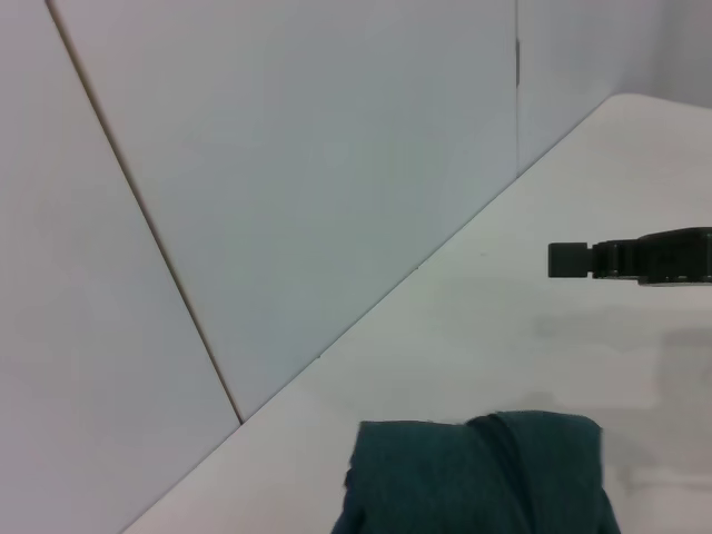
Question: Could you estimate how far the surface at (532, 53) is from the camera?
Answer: approximately 64.0 centimetres

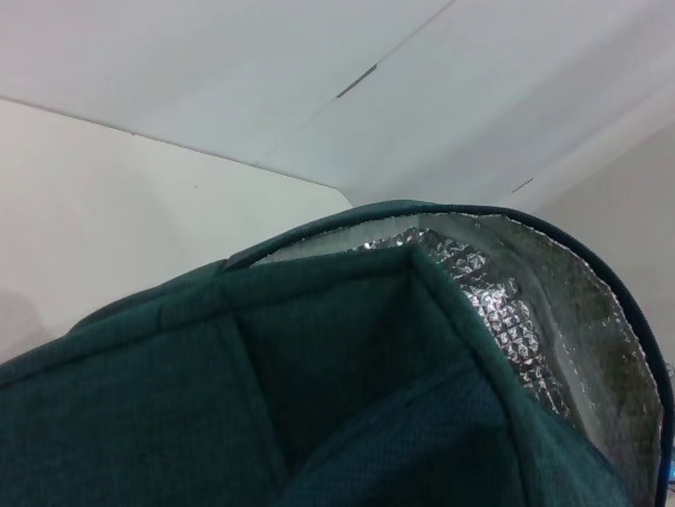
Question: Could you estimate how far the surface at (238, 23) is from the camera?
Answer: approximately 47.9 centimetres

